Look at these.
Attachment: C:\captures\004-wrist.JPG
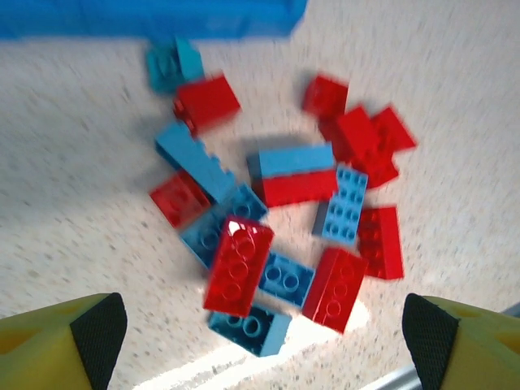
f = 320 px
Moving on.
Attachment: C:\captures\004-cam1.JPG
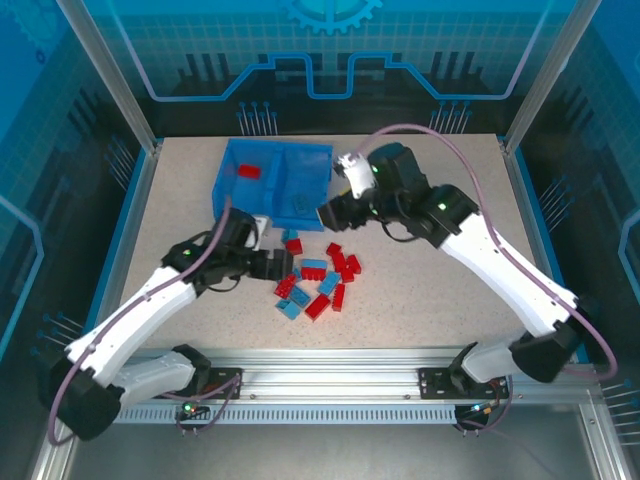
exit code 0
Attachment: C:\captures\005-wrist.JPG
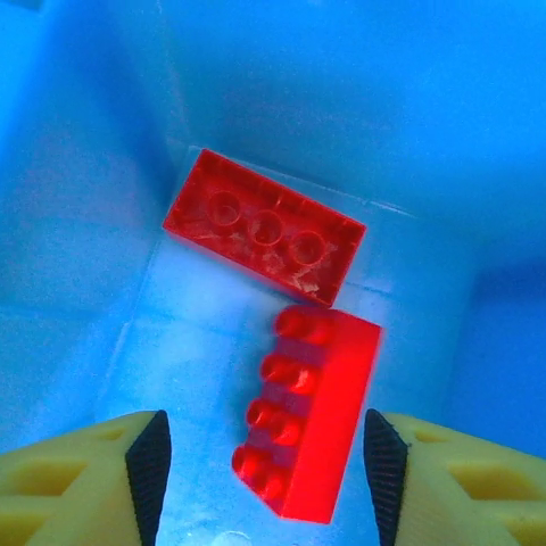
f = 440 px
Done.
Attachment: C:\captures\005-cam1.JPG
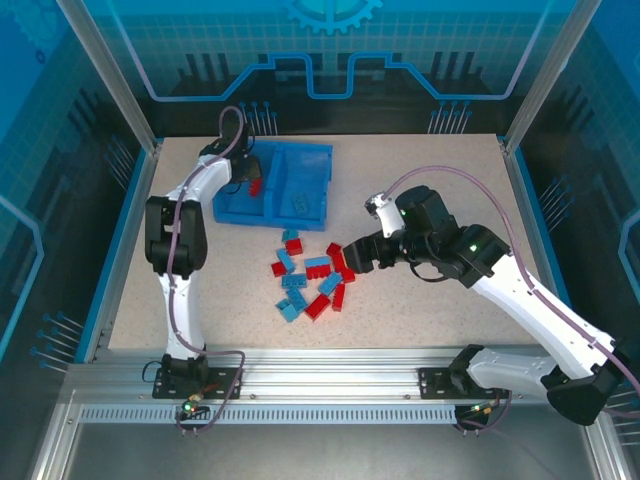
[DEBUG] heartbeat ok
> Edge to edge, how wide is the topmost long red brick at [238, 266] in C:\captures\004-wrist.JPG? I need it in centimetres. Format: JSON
{"answer_cm": 3.4}
